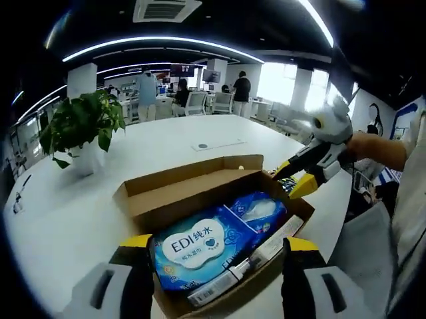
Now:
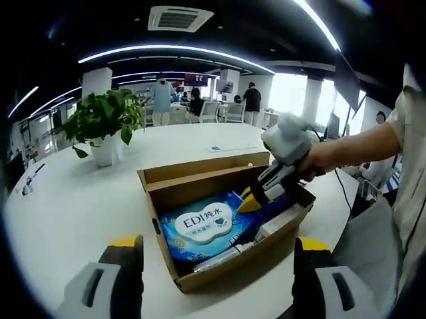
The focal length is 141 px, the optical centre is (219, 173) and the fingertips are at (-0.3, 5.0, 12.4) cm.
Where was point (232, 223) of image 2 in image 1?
[224, 243]
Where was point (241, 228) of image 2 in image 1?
[234, 250]
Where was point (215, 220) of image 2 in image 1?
[206, 242]
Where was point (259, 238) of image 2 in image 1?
[255, 260]
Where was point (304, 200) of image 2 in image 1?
[302, 211]
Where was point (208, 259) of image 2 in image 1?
[201, 285]
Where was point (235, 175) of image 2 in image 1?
[225, 187]
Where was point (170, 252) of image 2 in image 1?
[161, 283]
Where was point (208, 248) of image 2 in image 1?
[201, 274]
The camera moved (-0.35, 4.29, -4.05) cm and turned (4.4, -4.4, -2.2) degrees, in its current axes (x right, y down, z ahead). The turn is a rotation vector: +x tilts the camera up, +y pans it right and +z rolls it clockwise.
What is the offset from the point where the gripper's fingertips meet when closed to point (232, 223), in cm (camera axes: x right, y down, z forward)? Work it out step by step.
Match in image 1: (224, 243)
Lens distortion: too large to triangulate
Depth ~ 23.9 cm
Right of the camera ~ 2.2 cm
Down from the camera ~ 8.8 cm
Offset = (right, down, depth) - fingertips = (2.2, 8.8, 23.9) - (-0.3, 5.0, 12.4) = (2.5, 3.8, 11.5) cm
Between the fingers? no
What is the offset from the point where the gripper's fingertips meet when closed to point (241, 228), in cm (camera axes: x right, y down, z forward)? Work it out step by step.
Match in image 1: (234, 250)
Lens distortion: too large to triangulate
Depth ~ 22.7 cm
Right of the camera ~ 3.7 cm
Down from the camera ~ 9.5 cm
Offset = (right, down, depth) - fingertips = (3.7, 9.5, 22.7) - (-0.3, 5.0, 12.4) = (4.0, 4.5, 10.3) cm
Between the fingers? no
